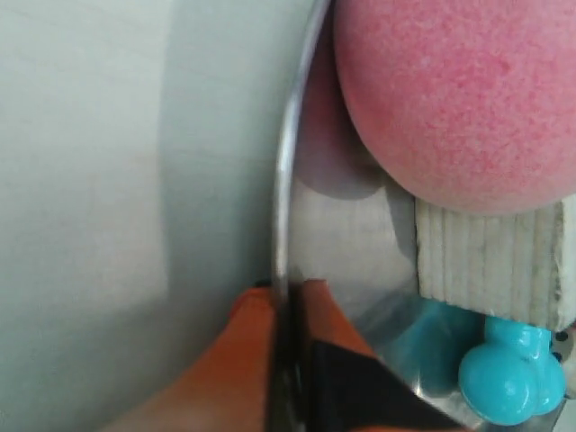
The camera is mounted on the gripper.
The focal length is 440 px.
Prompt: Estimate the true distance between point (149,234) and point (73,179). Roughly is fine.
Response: Approximately 2 centimeters

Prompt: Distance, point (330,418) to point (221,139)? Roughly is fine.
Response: Approximately 7 centimeters

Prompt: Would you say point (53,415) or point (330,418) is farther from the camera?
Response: Point (53,415)

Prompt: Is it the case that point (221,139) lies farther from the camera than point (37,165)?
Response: Yes

